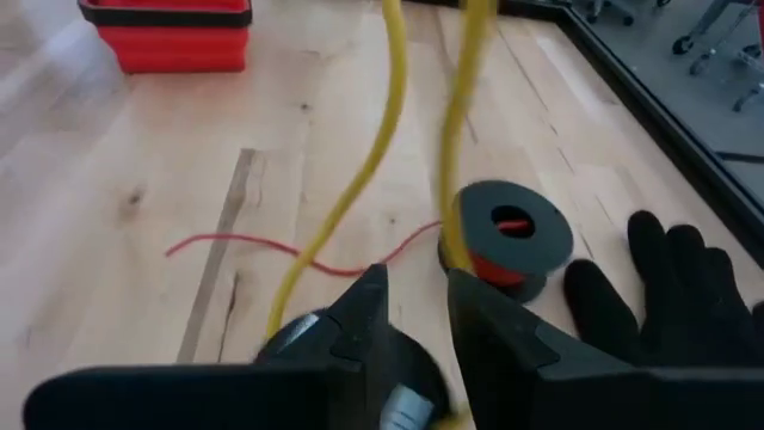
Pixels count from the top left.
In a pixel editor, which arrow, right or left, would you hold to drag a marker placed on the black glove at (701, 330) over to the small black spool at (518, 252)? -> Left
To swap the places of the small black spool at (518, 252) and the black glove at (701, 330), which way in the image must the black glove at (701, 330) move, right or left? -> Left
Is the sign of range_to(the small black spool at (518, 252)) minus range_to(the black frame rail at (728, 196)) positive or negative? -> Negative
